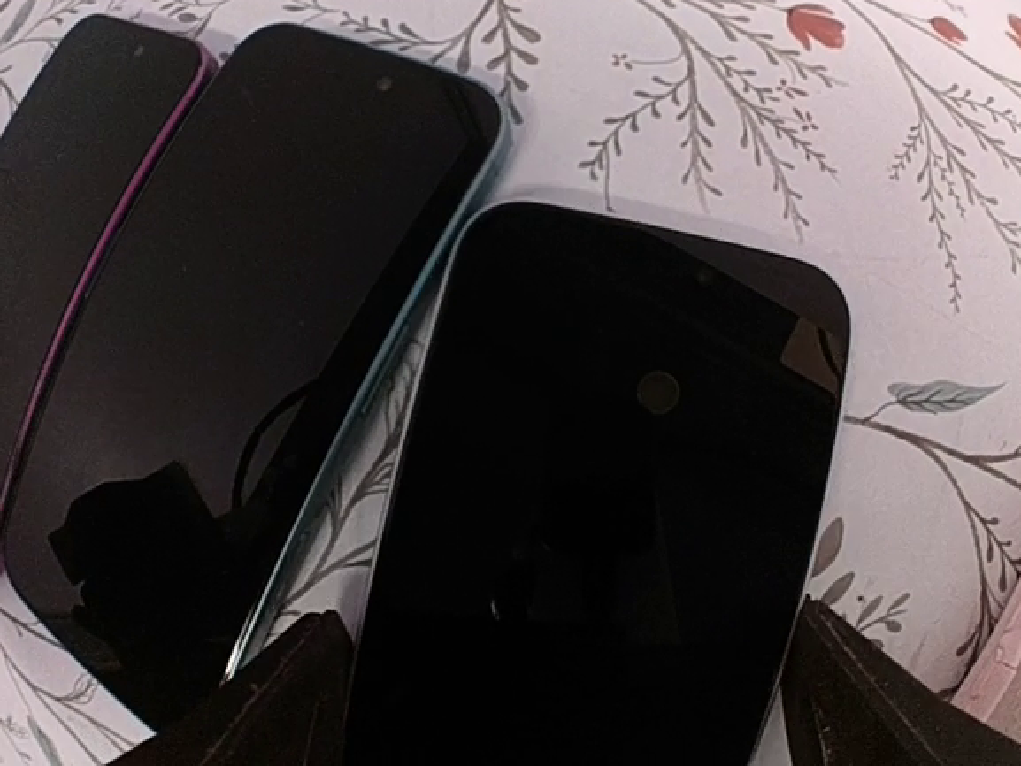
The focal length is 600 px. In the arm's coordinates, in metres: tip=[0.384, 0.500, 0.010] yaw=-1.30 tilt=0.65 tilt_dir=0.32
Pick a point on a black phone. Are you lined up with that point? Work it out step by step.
Black phone: pixel (105, 103)
Where the gripper would land, going straight down: (563, 645)
Offset right in the image ~ -0.110 m
Offset up in the image ~ 0.115 m
Image right, in the arm's axes = (cos(yaw), sin(yaw)) = (cos(-1.30), sin(-1.30)) = (0.267, -0.964)
Image up, in the arm's axes = (-sin(yaw), cos(yaw)) = (0.964, 0.267)
Move = offset right * image right + offset up * image up = -0.110 * (0.267, -0.964) + 0.115 * (0.964, 0.267) = (0.081, 0.137) m
Goal = tip + move = (0.384, 0.500) + (0.081, 0.137) = (0.465, 0.637) m
Distance to move = sqrt(0.081**2 + 0.137**2) = 0.159 m
Lined up (within 0.02 m)? 0.159 >= 0.02, so no
